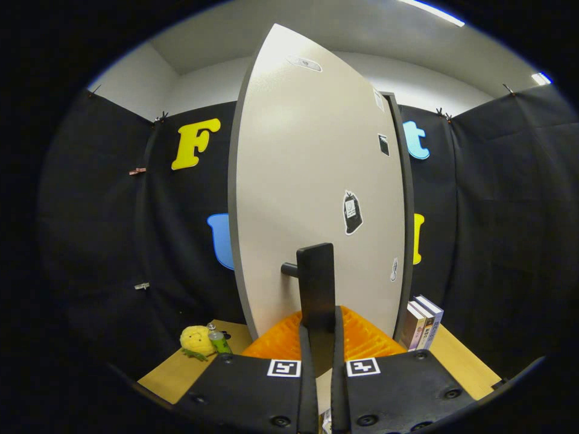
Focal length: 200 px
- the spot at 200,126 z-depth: 905 mm.
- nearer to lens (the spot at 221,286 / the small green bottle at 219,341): The small green bottle at 219,341.
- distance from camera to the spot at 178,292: 838 mm.
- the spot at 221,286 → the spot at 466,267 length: 1264 mm.
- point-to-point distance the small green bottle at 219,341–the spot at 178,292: 459 mm.
